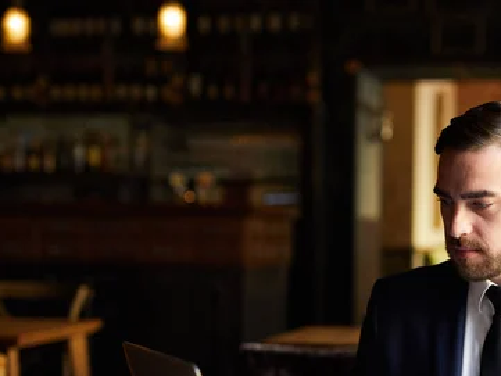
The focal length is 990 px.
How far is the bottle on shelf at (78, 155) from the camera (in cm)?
879.7
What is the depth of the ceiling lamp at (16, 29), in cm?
724.2
